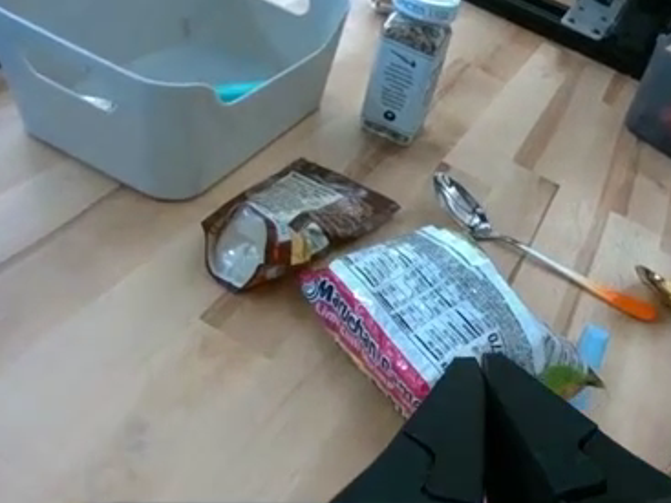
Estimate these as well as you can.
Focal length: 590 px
Depth of the snack bag at (426,315) from the viewer?
=> roughly 26.2 cm
distance from camera to the white bin at (161,61)?
=> roughly 46.8 cm
Point (479,465) to the spice jar at (412,53), how far?
=> roughly 37.2 cm
